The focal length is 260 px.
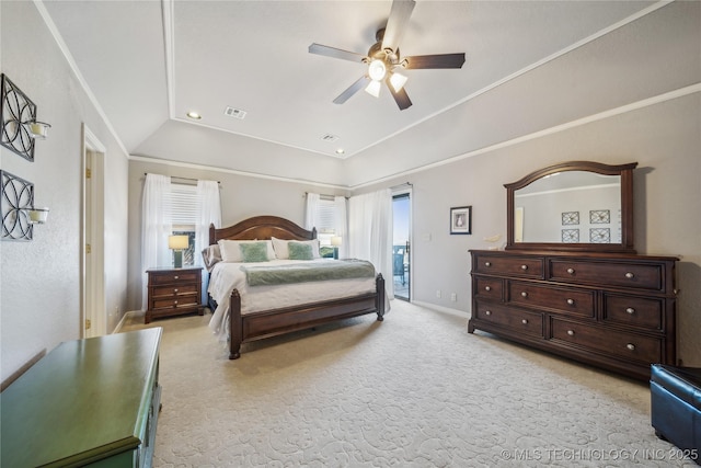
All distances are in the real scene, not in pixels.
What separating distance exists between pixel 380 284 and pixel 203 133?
11.7ft

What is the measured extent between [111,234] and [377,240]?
4.13m

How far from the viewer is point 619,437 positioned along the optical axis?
64.3 inches

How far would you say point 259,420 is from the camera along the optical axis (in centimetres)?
178

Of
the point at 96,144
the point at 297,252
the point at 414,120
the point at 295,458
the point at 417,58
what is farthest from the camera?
the point at 297,252

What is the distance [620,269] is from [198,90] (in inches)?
179

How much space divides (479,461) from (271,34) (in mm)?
3323

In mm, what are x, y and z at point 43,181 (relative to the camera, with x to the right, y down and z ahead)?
(-1793, -307, 1527)

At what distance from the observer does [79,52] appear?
1870 millimetres

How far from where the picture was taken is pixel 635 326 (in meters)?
2.20

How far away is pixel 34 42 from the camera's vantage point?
1431 millimetres

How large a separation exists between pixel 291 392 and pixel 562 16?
11.6 ft

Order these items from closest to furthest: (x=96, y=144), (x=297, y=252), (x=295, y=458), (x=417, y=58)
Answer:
(x=295, y=458) < (x=417, y=58) < (x=96, y=144) < (x=297, y=252)

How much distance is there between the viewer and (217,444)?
1578 millimetres

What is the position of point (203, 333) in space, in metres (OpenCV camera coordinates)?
(-1.89, 1.28, 3.35)

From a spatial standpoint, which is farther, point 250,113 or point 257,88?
point 250,113

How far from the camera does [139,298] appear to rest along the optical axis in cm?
414

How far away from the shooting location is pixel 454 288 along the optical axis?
4145 millimetres

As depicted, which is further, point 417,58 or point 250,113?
point 250,113

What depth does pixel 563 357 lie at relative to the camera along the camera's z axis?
8.75 feet

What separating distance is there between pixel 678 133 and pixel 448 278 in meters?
2.83

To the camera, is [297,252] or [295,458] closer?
[295,458]

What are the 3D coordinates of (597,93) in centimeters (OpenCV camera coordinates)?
(238, -135, 252)
